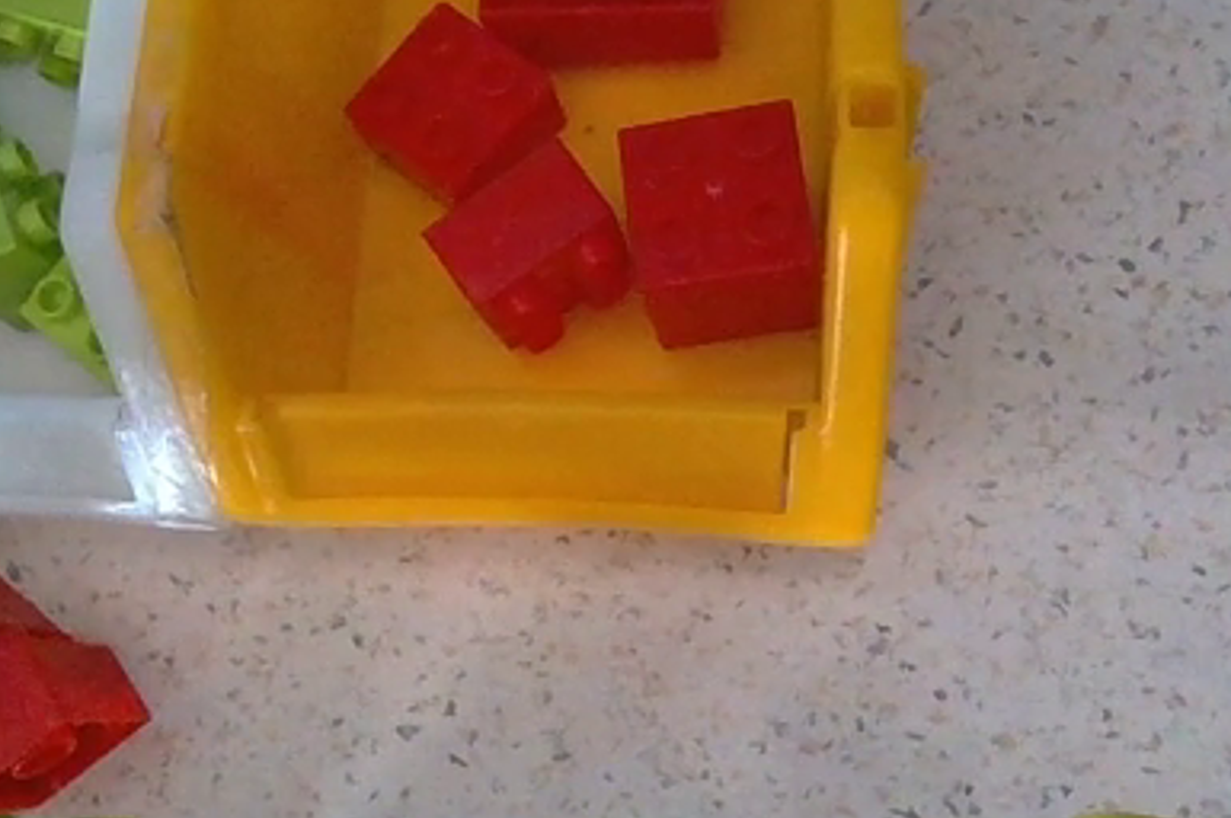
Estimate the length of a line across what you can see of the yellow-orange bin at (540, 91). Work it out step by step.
Real size ≈ 12.2 cm
Edges: (139, 91), (919, 91)
Apparent size = 919 − 139 = 780 px
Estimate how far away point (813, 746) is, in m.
0.235
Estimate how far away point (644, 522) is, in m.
0.220
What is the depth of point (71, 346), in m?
0.260
